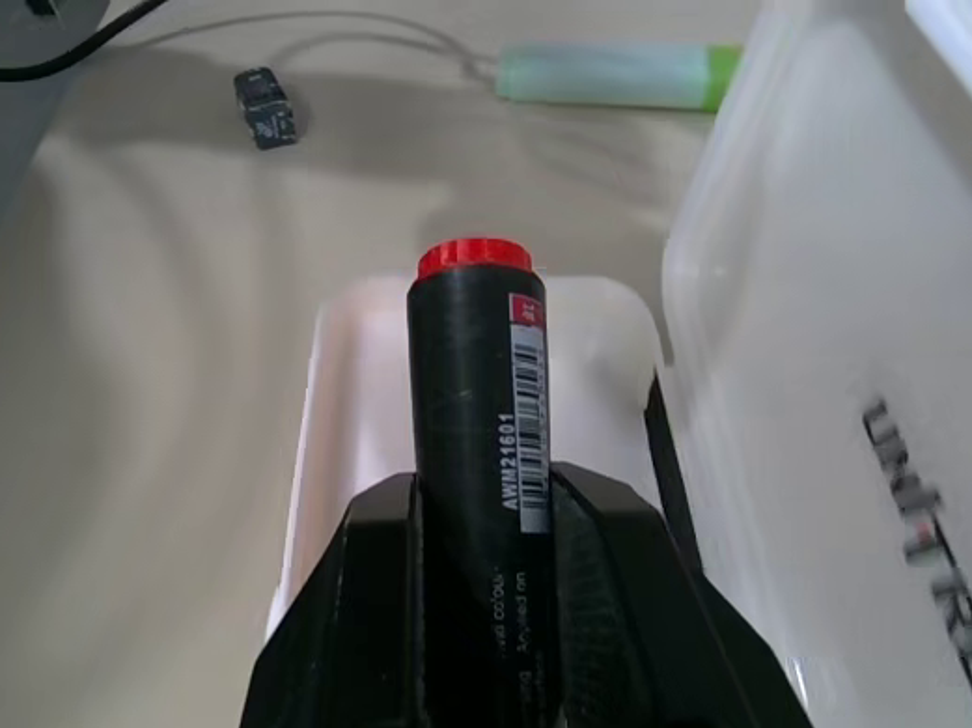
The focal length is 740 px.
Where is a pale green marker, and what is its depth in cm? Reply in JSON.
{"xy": [653, 75], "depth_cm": 26.3}
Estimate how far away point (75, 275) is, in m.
0.23
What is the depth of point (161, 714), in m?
0.15
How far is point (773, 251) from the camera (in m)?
0.15
